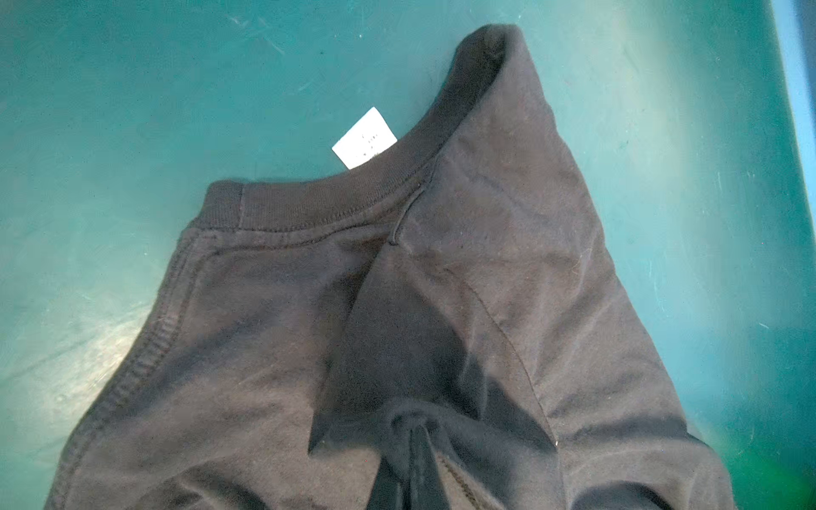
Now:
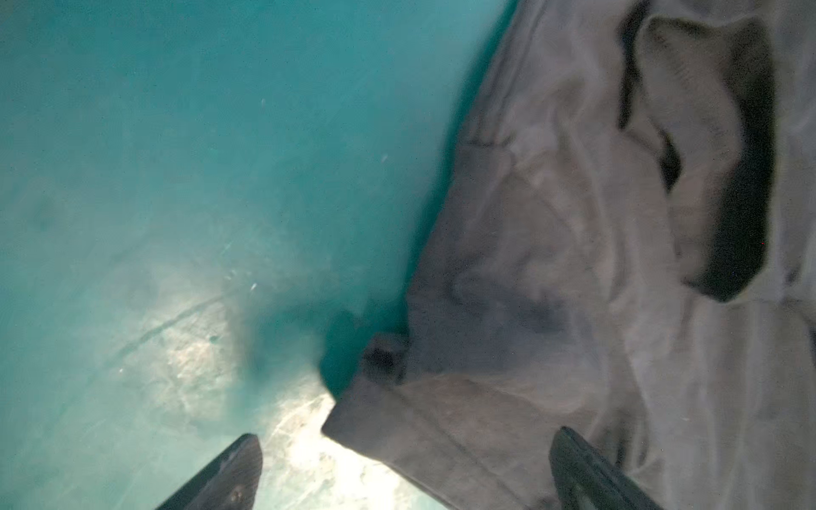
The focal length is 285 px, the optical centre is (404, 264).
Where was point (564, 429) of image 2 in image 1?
moved
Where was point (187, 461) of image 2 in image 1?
out of view
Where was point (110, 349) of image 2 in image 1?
out of view
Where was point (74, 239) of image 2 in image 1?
out of view
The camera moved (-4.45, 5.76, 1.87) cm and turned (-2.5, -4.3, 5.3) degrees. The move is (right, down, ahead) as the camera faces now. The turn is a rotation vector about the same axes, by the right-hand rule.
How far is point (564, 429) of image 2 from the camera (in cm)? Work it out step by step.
Match in image 1: it moved, so can't triangulate
Depth ≈ 8.7 cm
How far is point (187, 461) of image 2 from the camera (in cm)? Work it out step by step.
Match in image 1: out of view, so can't triangulate
Depth ≈ 11.6 cm
